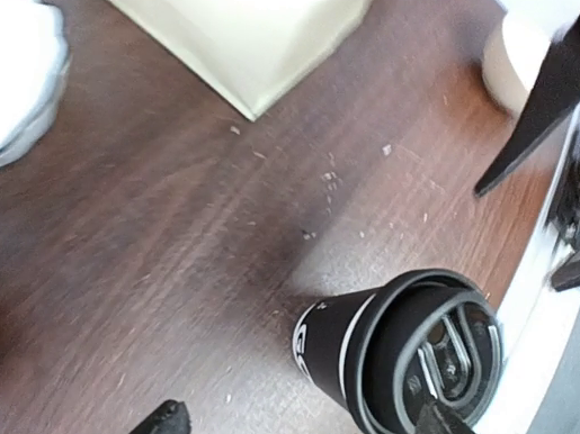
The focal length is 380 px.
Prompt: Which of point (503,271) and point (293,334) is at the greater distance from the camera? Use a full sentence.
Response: As for point (503,271) and point (293,334), the farther away is point (503,271).

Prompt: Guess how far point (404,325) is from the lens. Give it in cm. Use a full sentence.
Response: The distance from the camera to point (404,325) is 13.9 cm.

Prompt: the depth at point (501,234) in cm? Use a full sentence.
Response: Point (501,234) lies at roughly 33.1 cm from the camera.

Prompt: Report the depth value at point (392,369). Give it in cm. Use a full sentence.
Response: Relative to the camera, point (392,369) sits at a depth of 13.2 cm.

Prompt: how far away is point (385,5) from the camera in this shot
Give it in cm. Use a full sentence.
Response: The camera is separated from point (385,5) by 34.2 cm.

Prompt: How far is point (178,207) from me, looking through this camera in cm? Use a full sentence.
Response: Seen from the camera, point (178,207) lies at a depth of 23.8 cm.

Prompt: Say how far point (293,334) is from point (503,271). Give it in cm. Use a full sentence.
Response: The vector from point (293,334) to point (503,271) has a length of 22.0 cm.

